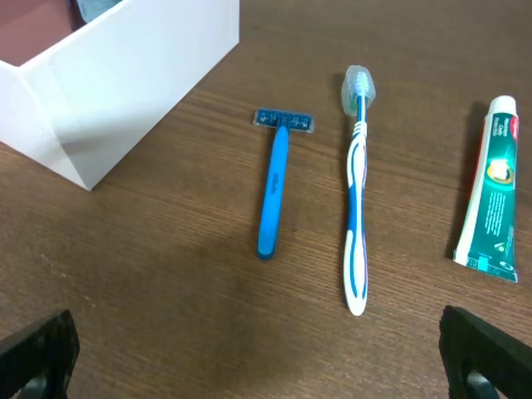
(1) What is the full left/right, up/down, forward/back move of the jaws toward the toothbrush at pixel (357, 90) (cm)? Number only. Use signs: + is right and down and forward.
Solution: +7.8, -3.4, +20.1
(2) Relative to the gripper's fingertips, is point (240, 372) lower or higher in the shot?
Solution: lower
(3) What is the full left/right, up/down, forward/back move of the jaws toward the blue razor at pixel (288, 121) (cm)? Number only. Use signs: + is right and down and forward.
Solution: +2.7, -1.4, +18.9
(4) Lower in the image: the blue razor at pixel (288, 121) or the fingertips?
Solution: the fingertips
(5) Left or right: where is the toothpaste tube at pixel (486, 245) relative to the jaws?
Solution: right
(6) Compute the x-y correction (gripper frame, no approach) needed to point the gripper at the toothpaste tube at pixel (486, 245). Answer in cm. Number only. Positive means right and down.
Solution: +13.8, +4.1
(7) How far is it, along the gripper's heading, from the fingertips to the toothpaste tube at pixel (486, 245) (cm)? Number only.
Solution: 10.8
